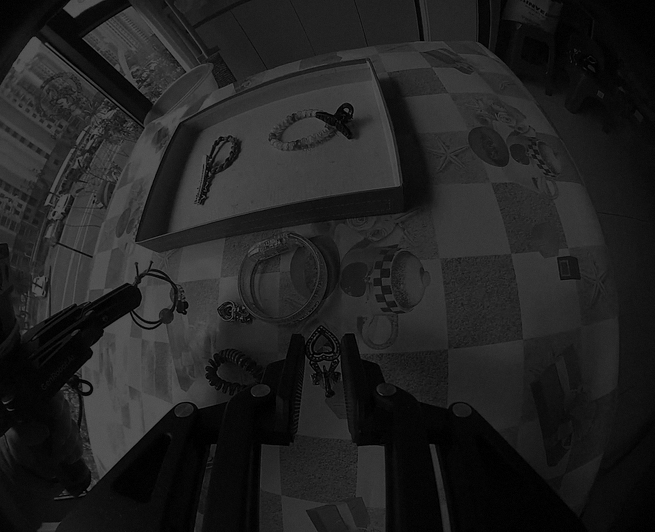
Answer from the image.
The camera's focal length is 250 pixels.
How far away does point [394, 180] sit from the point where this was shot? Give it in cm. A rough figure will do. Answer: 19cm
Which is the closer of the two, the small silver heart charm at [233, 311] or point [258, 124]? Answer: the small silver heart charm at [233, 311]
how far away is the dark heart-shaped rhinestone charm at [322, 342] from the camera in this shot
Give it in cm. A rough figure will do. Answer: 13cm
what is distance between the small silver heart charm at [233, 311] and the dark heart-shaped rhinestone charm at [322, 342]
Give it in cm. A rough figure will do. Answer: 11cm
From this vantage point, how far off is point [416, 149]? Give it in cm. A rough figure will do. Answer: 20cm
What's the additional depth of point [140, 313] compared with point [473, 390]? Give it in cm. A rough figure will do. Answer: 11cm
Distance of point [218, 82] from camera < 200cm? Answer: yes
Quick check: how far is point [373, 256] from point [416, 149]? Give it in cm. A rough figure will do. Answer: 11cm
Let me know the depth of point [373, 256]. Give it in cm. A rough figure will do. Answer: 19cm
